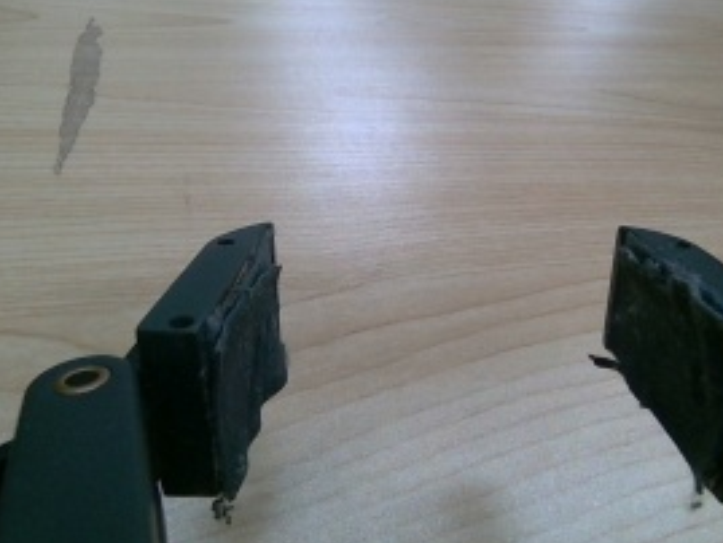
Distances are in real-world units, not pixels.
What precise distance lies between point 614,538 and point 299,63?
18.8 centimetres

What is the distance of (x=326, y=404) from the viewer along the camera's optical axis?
0.130 meters

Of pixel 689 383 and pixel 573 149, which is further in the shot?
pixel 573 149

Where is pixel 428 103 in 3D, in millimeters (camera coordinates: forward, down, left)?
(218, -64, -26)

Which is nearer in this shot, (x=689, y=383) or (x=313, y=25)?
(x=689, y=383)

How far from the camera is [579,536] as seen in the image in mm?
118

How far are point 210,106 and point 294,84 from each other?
3.4 cm

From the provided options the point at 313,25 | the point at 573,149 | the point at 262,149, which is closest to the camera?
the point at 262,149

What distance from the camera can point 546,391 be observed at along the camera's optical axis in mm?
140

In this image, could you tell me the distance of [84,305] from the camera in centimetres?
13.9

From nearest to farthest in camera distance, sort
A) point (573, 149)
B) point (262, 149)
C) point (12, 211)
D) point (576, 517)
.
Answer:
1. point (576, 517)
2. point (12, 211)
3. point (262, 149)
4. point (573, 149)

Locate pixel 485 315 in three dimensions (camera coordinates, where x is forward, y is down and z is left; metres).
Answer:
(0.153, 0.012, -0.033)

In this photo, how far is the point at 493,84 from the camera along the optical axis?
0.236 m

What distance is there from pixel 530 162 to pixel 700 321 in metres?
0.136

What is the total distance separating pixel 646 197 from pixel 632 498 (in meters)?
0.113

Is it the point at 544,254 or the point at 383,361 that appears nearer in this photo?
the point at 383,361

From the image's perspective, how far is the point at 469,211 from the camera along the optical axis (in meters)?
0.181

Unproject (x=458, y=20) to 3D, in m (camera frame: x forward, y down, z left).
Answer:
(0.271, -0.119, -0.046)

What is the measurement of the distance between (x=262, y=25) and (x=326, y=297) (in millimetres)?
145

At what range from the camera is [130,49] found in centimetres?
21.4

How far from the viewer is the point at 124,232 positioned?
0.156 meters

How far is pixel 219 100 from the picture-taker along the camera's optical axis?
20.1 cm

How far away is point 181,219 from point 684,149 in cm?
19.0
